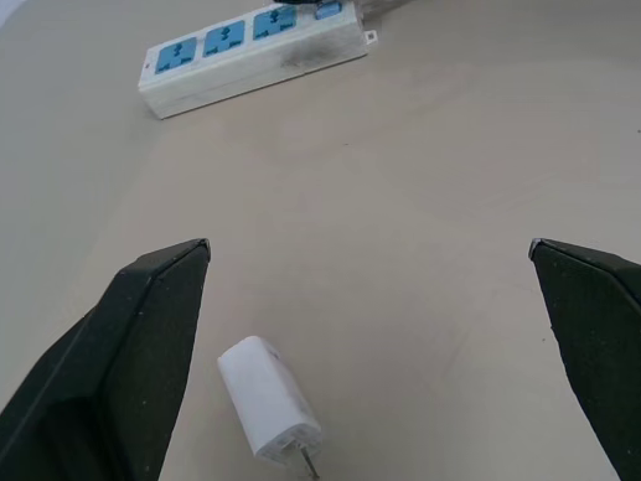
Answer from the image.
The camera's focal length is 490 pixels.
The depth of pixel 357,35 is 32.5 centimeters.
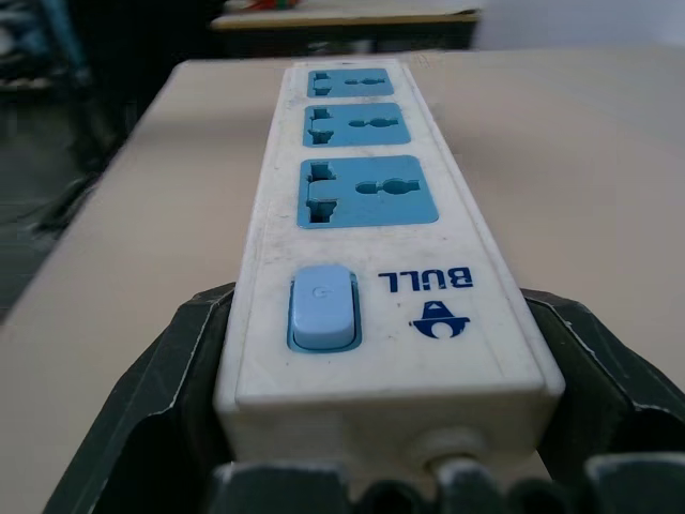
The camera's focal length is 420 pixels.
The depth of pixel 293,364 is 6.5 centimeters.
